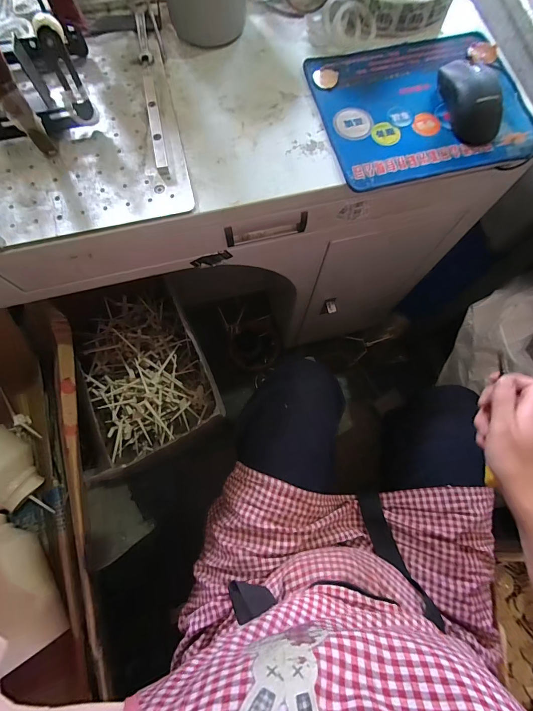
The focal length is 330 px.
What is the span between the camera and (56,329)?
0.571m

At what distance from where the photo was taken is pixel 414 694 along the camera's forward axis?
21.2 centimetres

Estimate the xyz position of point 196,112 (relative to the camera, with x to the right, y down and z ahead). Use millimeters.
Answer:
(-88, -305, 417)

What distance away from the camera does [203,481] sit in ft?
3.083

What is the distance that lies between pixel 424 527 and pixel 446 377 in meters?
0.388

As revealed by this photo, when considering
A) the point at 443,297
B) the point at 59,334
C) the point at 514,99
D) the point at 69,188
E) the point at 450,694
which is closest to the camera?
the point at 450,694

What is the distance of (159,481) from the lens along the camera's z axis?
0.900 meters

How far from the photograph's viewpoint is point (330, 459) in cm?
49.4

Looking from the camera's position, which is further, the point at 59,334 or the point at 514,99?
the point at 59,334

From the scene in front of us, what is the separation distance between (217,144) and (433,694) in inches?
21.07

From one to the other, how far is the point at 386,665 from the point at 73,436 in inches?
19.81

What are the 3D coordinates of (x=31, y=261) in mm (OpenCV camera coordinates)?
(-273, -109, 388)

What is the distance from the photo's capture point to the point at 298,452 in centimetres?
45.1

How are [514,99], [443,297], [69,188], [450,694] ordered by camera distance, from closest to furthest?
[450,694]
[69,188]
[514,99]
[443,297]

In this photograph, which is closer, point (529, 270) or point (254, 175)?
point (254, 175)

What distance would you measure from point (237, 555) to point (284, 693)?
0.831 feet

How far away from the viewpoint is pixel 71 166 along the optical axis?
38.3 cm

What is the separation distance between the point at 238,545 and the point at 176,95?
59.0 cm

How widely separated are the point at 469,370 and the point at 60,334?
29.60 inches

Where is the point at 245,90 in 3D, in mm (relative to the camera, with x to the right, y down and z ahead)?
(-28, -342, 429)

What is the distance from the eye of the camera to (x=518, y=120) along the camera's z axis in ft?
1.363

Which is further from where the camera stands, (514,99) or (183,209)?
(514,99)

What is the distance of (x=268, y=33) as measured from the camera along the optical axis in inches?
18.05
